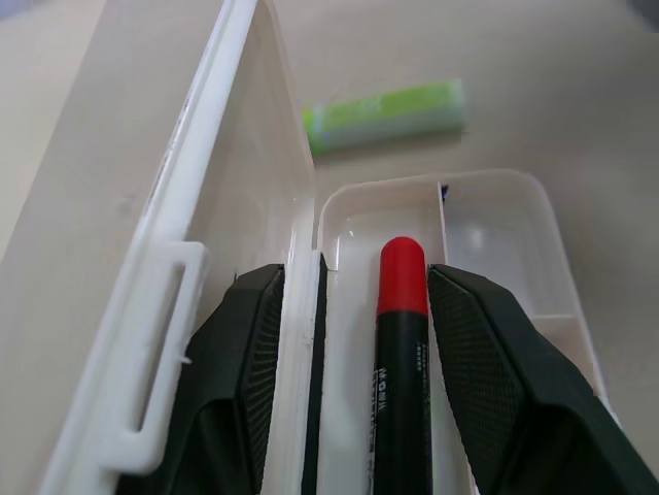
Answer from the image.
[request] Ignore everything else; how wide is the lime-green marker at 434,107, in inches?
[reply] 0.9
[request] How long is the lime-green marker at 434,107 in reality, in inches?
[reply] 3.3
